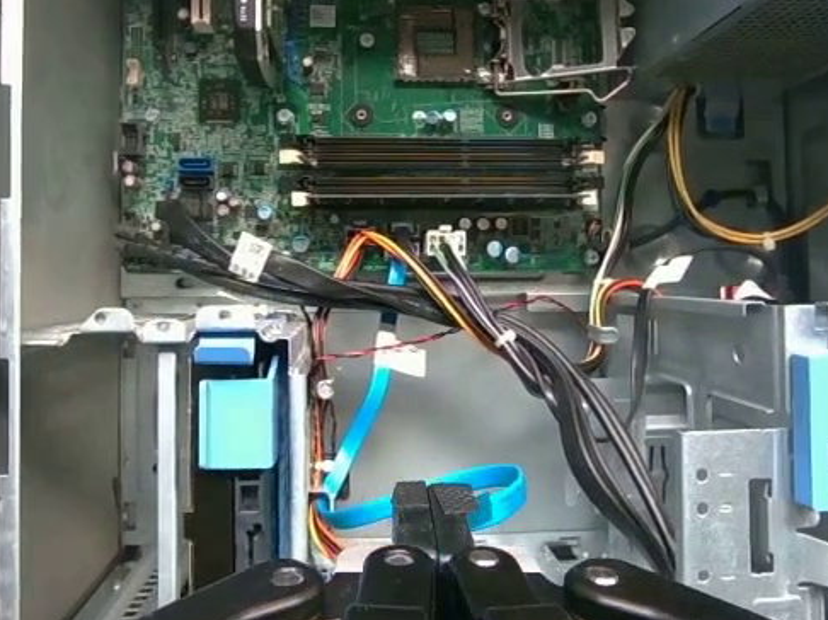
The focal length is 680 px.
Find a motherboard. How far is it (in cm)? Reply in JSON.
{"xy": [377, 36], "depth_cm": 34.7}
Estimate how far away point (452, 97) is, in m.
0.348
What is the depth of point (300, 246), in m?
0.338
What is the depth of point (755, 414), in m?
0.218
